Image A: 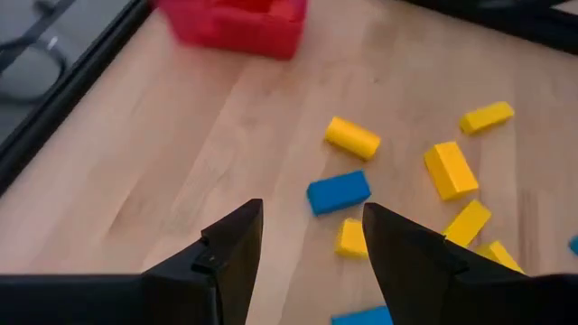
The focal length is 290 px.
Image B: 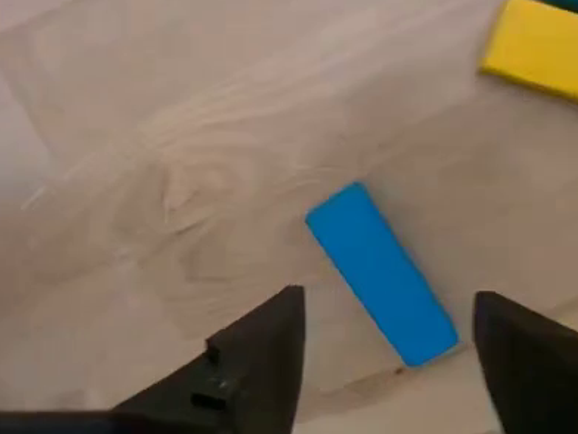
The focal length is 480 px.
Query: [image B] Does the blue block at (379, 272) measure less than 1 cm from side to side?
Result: no
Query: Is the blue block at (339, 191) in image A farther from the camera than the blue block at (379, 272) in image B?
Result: yes
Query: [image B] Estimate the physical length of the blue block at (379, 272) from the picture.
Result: 7.7 cm
